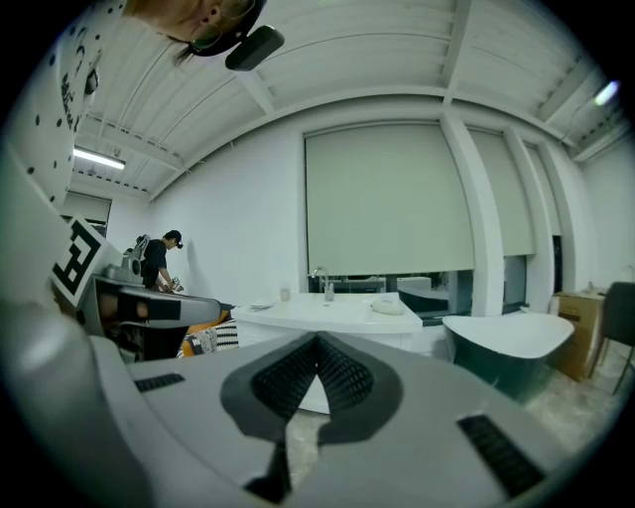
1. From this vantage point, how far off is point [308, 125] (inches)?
52.3 inches.
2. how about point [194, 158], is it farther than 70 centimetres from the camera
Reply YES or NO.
YES.
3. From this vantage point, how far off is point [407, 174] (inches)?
46.1 inches.
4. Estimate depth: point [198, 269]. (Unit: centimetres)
159.6 centimetres.
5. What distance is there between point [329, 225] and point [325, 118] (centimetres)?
118.1 centimetres.
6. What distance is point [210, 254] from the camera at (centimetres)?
153.6 centimetres.
